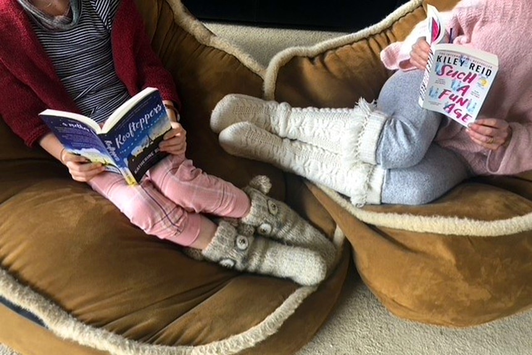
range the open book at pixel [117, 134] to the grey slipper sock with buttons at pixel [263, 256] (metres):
0.42
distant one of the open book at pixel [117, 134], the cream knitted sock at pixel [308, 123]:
cream knitted sock
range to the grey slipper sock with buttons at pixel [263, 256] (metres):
1.62
